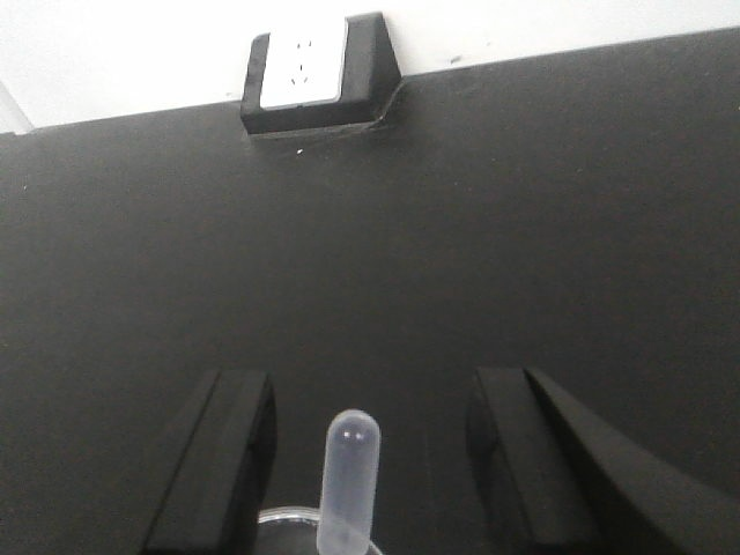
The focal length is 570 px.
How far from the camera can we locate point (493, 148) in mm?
447

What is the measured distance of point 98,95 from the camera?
74.7cm

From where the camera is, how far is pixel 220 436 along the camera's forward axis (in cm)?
9.2

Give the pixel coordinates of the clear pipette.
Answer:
[346, 467]

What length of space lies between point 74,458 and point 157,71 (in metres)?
0.506

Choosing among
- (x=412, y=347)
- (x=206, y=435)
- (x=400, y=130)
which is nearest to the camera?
(x=206, y=435)

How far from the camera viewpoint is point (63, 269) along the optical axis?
498mm

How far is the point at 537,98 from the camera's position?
0.484 metres

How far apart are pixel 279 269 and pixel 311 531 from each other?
0.226 metres

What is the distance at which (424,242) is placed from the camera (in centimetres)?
38.3

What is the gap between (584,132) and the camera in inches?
16.81

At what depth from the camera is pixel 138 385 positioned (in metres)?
0.358

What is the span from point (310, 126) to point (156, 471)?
50.6 cm

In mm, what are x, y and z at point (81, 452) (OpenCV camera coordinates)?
(-164, 111, 328)

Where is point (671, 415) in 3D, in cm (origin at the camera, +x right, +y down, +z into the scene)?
(12.9, 6.7, 24.5)

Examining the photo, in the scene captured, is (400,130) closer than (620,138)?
No

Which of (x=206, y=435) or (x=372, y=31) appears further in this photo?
(x=372, y=31)

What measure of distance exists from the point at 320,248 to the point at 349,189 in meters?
0.073
